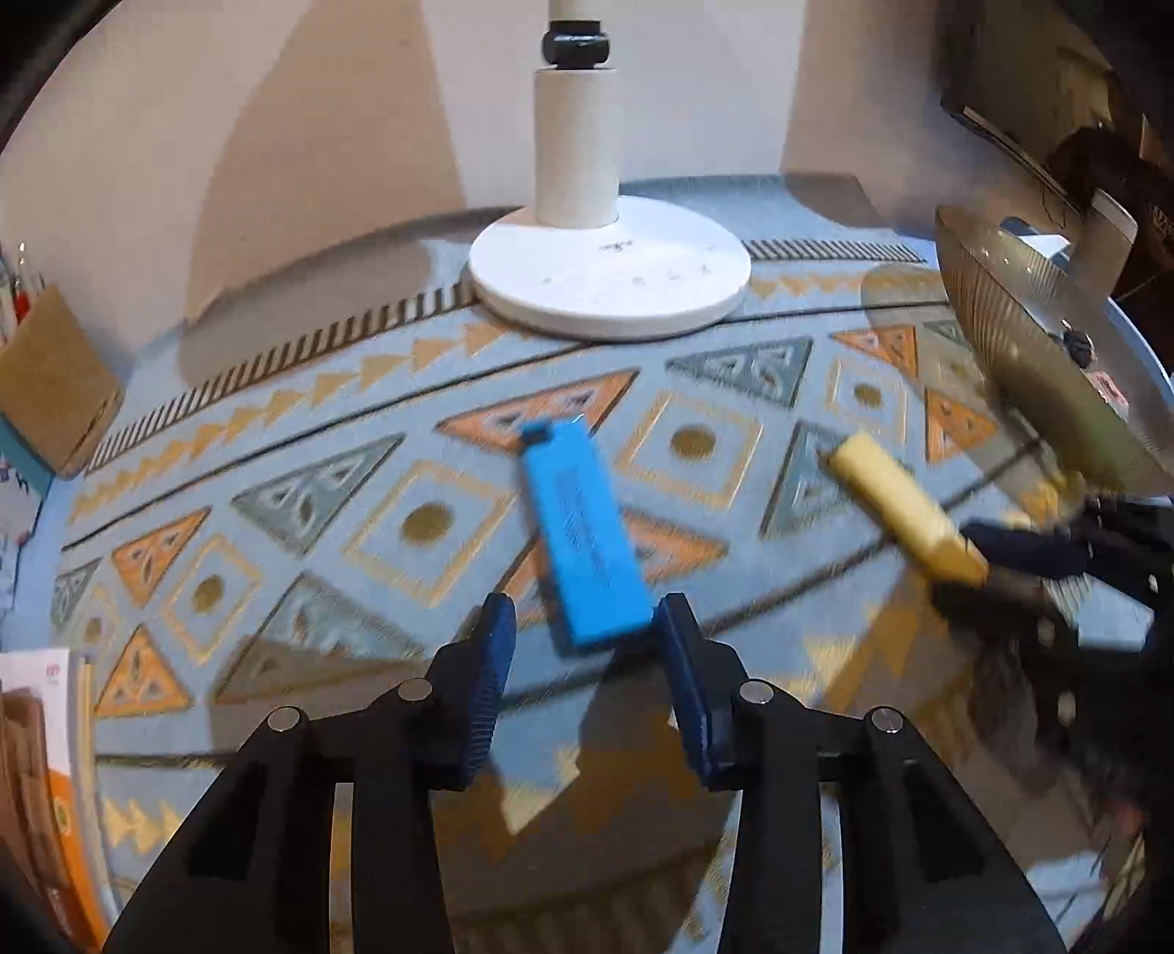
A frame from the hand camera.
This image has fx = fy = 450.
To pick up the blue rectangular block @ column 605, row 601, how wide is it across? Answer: ~0.9 inches
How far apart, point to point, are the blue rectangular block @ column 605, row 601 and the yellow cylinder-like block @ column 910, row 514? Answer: ~4.5 inches
